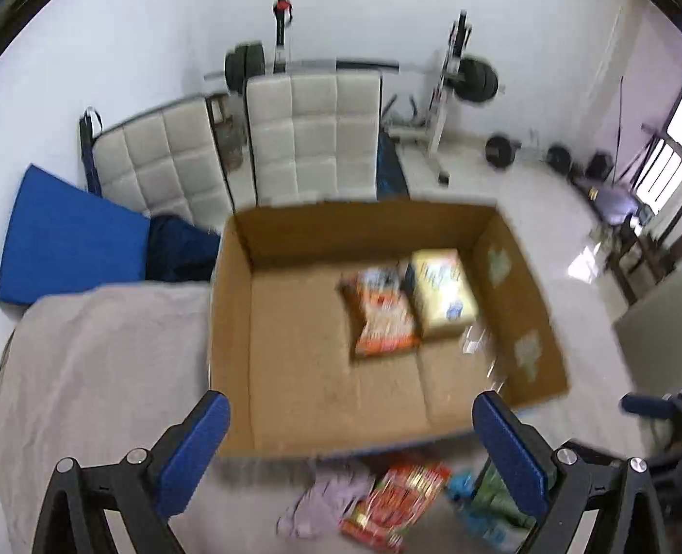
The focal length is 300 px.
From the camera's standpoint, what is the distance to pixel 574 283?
1.426 ft

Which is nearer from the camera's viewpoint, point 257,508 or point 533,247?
point 257,508

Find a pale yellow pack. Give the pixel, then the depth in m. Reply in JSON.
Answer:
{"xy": [444, 293], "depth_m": 0.334}

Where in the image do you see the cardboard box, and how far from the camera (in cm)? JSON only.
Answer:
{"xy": [236, 325], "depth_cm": 30.5}

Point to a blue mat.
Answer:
(71, 238)

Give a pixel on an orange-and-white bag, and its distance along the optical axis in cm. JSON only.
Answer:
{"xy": [381, 315], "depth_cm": 34.7}

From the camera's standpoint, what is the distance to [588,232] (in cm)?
157.4

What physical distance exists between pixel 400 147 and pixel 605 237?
161.9 centimetres

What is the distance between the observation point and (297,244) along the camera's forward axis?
1.279 ft

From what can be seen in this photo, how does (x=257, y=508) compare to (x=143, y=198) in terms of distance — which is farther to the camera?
(x=143, y=198)

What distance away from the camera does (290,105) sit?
0.744 meters

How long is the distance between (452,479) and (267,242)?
0.367m

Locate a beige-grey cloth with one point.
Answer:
(95, 364)

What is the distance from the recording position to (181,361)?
329mm

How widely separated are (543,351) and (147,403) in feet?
1.532

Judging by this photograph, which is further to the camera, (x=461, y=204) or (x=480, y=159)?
(x=480, y=159)

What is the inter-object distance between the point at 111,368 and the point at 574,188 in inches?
117.07

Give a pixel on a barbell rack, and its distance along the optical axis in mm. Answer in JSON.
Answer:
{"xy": [449, 73], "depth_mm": 1314}

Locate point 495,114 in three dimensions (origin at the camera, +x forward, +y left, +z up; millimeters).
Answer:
(1777, -1135, 1254)

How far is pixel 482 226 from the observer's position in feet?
1.218

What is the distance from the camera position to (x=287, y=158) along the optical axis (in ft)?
2.868

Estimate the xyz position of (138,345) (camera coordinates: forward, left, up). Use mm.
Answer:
(334, 282, -88)

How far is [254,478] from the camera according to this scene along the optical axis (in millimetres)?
257
